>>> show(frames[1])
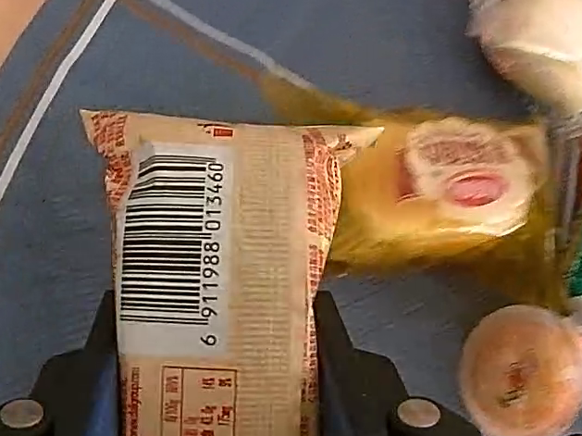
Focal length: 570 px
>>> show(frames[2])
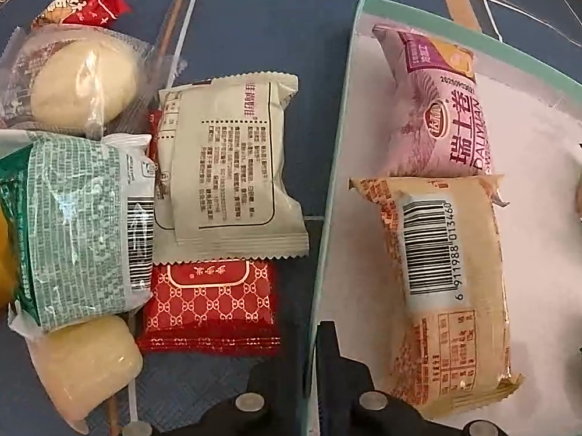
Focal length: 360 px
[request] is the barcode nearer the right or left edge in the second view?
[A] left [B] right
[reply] B
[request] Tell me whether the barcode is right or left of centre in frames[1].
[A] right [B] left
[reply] B
